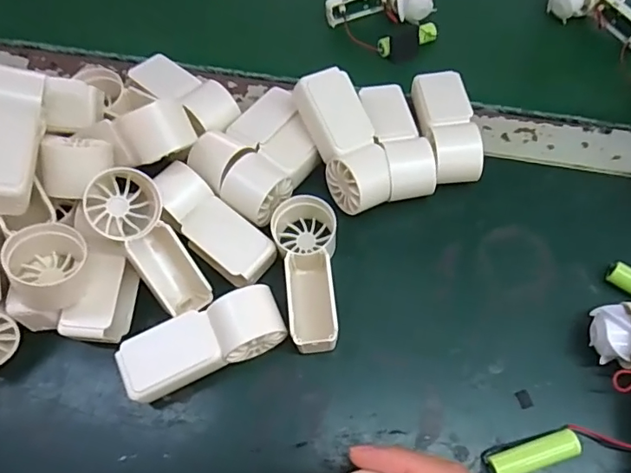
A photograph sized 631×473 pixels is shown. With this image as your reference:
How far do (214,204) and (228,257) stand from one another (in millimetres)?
37

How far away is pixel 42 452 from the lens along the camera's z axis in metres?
0.297

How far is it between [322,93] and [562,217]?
182 millimetres

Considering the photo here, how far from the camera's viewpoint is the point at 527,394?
0.976 ft

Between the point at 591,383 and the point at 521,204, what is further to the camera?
the point at 521,204

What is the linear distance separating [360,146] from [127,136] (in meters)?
0.146

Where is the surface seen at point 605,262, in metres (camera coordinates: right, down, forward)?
(0.192, 0.017, 0.329)

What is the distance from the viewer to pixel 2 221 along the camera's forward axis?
28.3 cm

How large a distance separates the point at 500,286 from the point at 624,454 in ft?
0.379

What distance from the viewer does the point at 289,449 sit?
11.45 inches

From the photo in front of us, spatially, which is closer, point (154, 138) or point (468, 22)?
point (154, 138)

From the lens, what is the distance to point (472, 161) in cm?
33.2

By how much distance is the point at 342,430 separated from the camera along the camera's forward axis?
295 mm

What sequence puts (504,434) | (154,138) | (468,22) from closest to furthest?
1. (504,434)
2. (154,138)
3. (468,22)

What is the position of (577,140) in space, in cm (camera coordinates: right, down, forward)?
(19.8, -7.2, 37.7)

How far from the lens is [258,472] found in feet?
0.943

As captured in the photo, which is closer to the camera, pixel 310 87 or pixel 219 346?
pixel 219 346

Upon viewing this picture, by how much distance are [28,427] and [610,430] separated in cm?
33.6

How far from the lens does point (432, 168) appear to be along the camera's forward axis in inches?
12.98

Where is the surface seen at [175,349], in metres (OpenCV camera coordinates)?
(-0.079, 0.064, 0.294)

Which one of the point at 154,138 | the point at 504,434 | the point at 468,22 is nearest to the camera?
the point at 504,434

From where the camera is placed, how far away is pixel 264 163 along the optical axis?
339 millimetres
